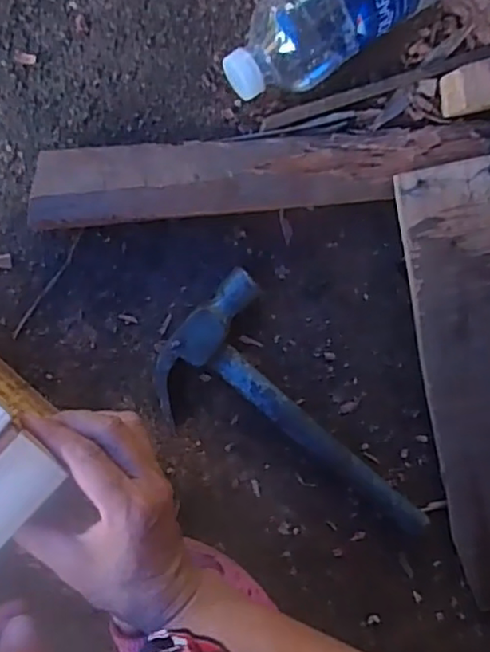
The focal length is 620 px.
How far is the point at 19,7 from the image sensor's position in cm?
43.5

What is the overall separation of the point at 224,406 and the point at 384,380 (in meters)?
0.124

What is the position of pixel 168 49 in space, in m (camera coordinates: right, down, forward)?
(-0.055, -0.200, 0.450)

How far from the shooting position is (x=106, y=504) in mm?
326

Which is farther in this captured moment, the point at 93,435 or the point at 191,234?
the point at 191,234

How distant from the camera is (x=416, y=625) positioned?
494mm

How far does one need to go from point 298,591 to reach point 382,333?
0.676ft

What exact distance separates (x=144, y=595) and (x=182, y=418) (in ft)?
0.477

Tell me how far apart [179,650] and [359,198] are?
1.050ft

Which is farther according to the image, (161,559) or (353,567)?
(353,567)

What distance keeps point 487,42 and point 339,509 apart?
0.368 meters

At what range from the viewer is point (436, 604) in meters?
0.494

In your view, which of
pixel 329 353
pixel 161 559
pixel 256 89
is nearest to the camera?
pixel 161 559

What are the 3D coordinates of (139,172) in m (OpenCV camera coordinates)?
(-0.071, -0.103, 0.414)

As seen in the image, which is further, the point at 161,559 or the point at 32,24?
the point at 32,24

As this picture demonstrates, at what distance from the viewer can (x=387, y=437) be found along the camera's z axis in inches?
18.97

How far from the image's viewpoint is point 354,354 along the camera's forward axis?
0.478 m

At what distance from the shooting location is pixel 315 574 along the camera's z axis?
1.562 feet

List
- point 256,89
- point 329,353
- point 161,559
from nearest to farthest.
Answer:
1. point 161,559
2. point 256,89
3. point 329,353

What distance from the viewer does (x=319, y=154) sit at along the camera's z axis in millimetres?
444

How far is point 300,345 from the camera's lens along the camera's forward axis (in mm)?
470

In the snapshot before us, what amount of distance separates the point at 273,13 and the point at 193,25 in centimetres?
7.0

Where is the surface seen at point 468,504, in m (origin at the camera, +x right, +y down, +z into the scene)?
(0.168, 0.135, 0.477)
